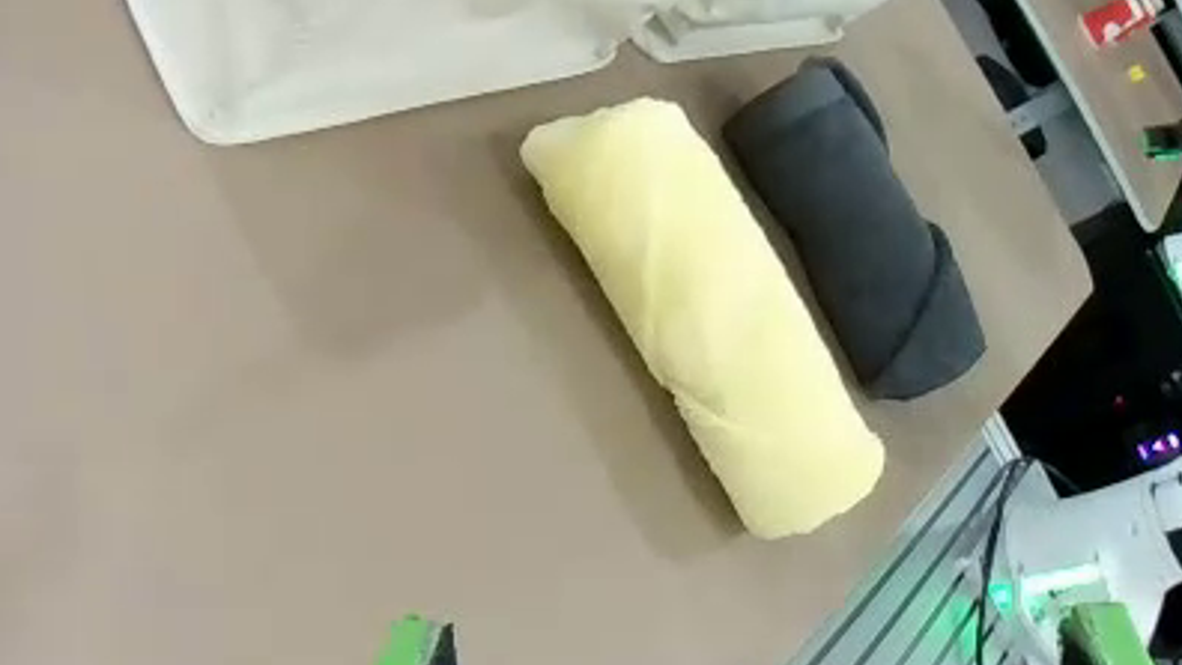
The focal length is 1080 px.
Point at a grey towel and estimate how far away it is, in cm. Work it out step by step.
Location: (804, 141)
Edges: (780, 87), (943, 382)
Size in the image = sqrt((943 - 780)**2 + (382 - 87)**2) = 337 px
Actual size ~ 20.1 cm
Depth = focal length * actual size / size in the image = 1080 * 20.1 / 337 = 64.4 cm
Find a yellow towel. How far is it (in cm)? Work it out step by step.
Location: (699, 290)
Edges: (590, 113), (838, 514)
Size in the image = sqrt((838 - 590)**2 + (514 - 113)**2) = 471 px
Actual size ~ 21.4 cm
Depth = focal length * actual size / size in the image = 1080 * 21.4 / 471 = 49.1 cm
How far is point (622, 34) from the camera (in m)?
0.58
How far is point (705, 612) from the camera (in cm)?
48.4
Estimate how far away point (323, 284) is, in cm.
39.9
